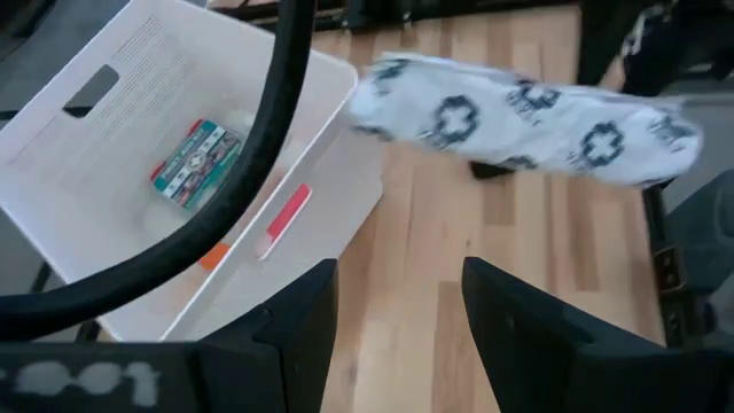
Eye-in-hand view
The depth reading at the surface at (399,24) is 64.3 cm.
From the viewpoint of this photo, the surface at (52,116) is 45.0 cm away.
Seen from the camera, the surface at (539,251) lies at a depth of 44.6 cm.
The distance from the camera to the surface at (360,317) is 46.4 cm.
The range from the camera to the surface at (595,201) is 45.4 cm.
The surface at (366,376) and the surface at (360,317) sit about 6.9 cm from each other.
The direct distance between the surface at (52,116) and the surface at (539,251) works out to 61.7 cm.
